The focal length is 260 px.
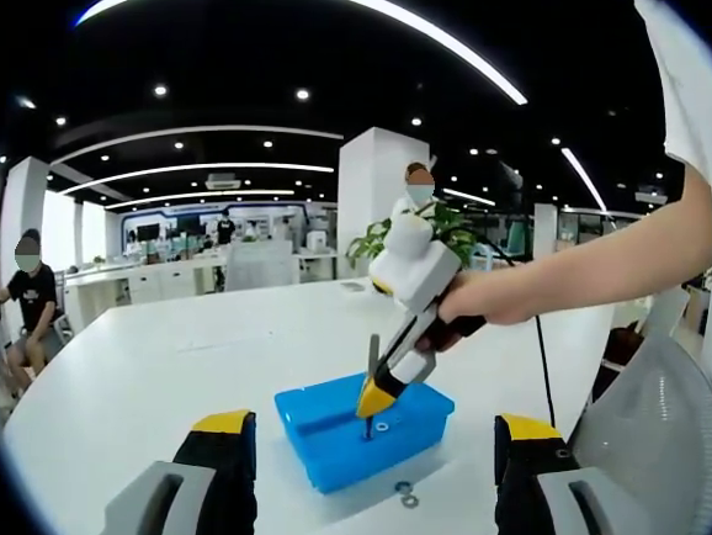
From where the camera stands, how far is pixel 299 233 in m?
4.617

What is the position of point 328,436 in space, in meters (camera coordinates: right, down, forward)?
(-0.036, 0.192, 0.253)

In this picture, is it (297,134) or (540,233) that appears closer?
(297,134)

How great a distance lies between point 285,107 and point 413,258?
335.2 cm

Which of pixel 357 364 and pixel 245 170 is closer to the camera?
pixel 357 364

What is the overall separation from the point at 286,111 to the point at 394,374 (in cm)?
348.7

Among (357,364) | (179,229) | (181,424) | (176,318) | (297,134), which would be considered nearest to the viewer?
(181,424)

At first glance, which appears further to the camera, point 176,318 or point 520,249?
point 520,249

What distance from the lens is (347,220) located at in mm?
3560

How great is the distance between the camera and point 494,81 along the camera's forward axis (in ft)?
5.101

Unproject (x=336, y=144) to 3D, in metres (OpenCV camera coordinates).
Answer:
(-0.351, -2.062, 4.046)

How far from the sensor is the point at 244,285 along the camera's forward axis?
1610mm

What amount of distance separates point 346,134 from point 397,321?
11.794 feet

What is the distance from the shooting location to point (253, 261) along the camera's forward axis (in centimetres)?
165.3

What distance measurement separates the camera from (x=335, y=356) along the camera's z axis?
47.2cm

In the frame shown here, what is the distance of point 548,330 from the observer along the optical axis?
1.786 feet

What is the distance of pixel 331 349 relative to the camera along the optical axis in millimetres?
505

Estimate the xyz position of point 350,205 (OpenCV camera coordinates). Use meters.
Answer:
(-0.083, -0.851, 3.510)

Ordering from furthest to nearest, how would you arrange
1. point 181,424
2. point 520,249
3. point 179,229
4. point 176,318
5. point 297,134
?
point 179,229 > point 297,134 > point 520,249 > point 176,318 > point 181,424

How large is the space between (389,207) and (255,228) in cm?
285.0

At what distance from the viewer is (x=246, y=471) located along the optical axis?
2.55 inches

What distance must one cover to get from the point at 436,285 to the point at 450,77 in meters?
2.798

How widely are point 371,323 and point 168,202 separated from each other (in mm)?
5521
